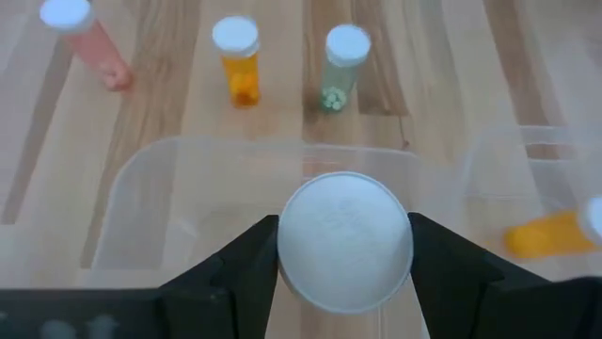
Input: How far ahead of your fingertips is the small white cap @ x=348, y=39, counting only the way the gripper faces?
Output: 10.1 cm
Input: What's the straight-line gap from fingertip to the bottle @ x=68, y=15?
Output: 18.8 cm
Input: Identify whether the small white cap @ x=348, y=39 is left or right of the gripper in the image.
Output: right
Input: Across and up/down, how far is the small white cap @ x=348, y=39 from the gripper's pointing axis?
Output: right by 1.7 cm / up by 6.6 cm
